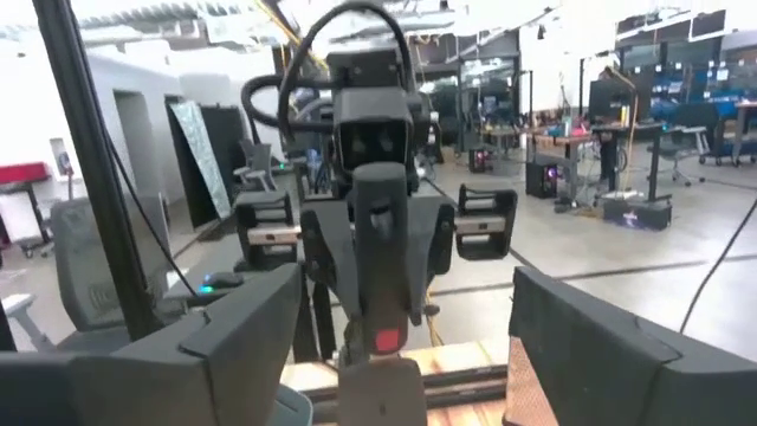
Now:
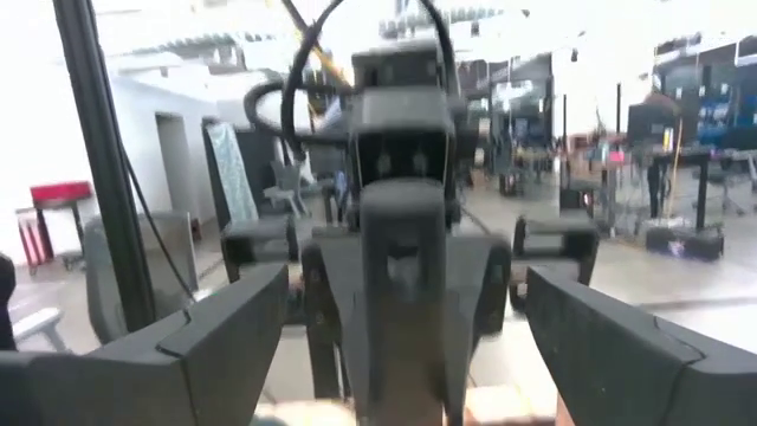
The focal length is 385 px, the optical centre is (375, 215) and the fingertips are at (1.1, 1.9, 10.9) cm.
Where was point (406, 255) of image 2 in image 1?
[382, 212]
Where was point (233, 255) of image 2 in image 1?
[243, 219]
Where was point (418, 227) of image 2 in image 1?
[388, 192]
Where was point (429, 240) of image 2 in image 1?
[397, 200]
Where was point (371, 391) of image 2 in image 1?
[361, 308]
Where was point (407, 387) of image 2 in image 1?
[384, 304]
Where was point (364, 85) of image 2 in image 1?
[341, 84]
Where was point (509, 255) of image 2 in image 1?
[453, 210]
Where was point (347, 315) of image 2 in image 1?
[339, 258]
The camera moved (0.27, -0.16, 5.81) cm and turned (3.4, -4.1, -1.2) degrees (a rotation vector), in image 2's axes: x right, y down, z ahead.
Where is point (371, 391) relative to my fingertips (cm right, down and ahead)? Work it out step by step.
Same point in image 1: (361, 308)
Lens distortion: small
With the camera's turn undone = (361, 308) rotated by (-3.4, 4.1, 1.2) degrees = (386, 333)
Parallax in y = 333 - 391 = -58 px
Pixels from centre = 333 - 215 = 118 px
Depth = (focal length * move down - pixels from centre * move ahead) / parallax = (385 * (-0.16) - 118 * 5.81) / (-58) = (-61.6 - 685.58) / (-58) = -747.18 / (-58) = 12.9 cm
Right of the camera = (x - centre x) * depth / focal length = (371 - 375) * 12.9 / 385 = -0.1 cm
Down from the camera = (y - centre y) * depth / focal length = (391 - 215) * 12.9 / 385 = 5.9 cm
Offset = (right, down, depth) - fingertips = (-0.1, 5.9, 12.9) - (1.1, 1.9, 10.9) = (-1.2, 4.0, 2.0) cm
Would closing now pinch that exact spot? no
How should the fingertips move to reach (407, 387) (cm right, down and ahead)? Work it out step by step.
Same point in image 1: (384, 304)
Lens distortion: small
With the camera's turn undone = (384, 304) rotated by (-3.4, 4.1, 1.2) degrees = (410, 329)
Parallax in y = 329 - 387 = -58 px
Pixels from centre = 329 - 215 = 114 px
Depth = (focal length * move down - pixels from centre * move ahead) / parallax = (385 * (-0.16) - 114 * 5.81) / (-58) = (-61.6 - 662.34) / (-58) = -723.94 / (-58) = 12.5 cm
Right of the camera = (x - centre x) * depth / focal length = (407 - 375) * 12.5 / 385 = 1.0 cm
Down from the camera = (y - centre y) * depth / focal length = (387 - 215) * 12.5 / 385 = 5.6 cm
Offset = (right, down, depth) - fingertips = (1.0, 5.6, 12.5) - (1.1, 1.9, 10.9) = (-0.1, 3.7, 1.6) cm
Would closing now pinch that exact spot? no
